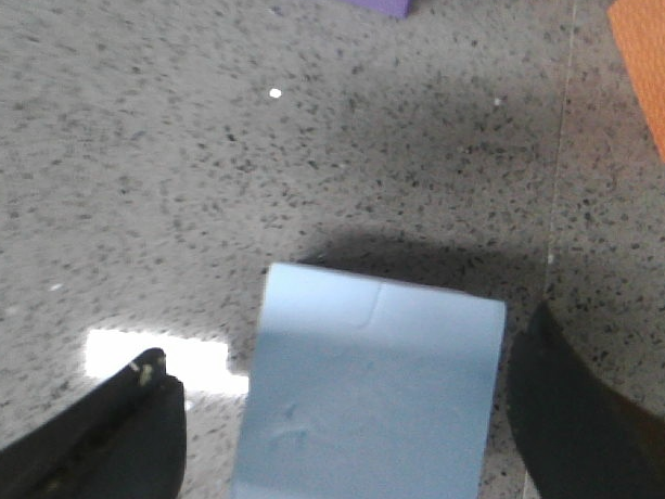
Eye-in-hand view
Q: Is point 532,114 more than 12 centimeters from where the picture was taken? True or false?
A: true
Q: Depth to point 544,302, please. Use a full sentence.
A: Seen from the camera, point 544,302 lies at a depth of 18.8 centimeters.
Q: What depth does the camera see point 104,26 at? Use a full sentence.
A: Point 104,26 is at a depth of 20.1 centimeters.
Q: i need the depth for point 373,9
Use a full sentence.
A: The range from the camera to point 373,9 is 19.5 centimeters.
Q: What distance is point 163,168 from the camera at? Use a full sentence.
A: The z-distance from the camera to point 163,168 is 19.7 centimeters.
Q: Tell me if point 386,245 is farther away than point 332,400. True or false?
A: true
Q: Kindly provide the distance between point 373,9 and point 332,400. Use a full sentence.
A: The actual distance between point 373,9 and point 332,400 is close to 14.1 centimeters.
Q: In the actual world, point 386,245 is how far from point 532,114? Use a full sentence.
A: The Euclidean distance from point 386,245 to point 532,114 measures 7.1 centimeters.
